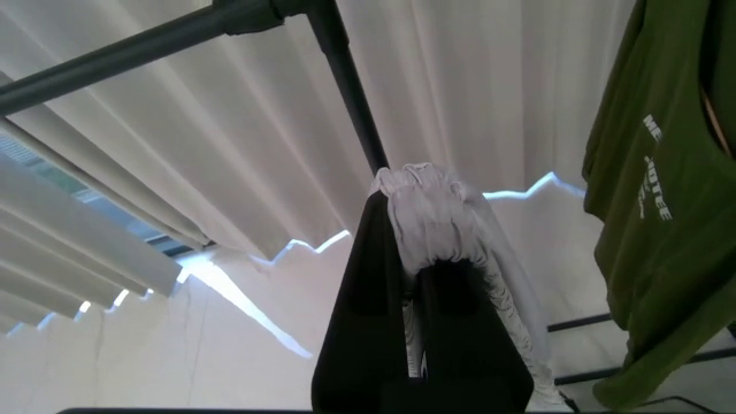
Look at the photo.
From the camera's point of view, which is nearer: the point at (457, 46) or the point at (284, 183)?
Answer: the point at (457, 46)
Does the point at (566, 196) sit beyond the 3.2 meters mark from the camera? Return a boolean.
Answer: false
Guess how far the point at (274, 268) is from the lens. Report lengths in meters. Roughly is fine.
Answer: 1.5 meters
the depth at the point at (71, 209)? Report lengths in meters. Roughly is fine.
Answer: 1.3 meters
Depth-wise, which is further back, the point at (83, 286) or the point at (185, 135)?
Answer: the point at (83, 286)
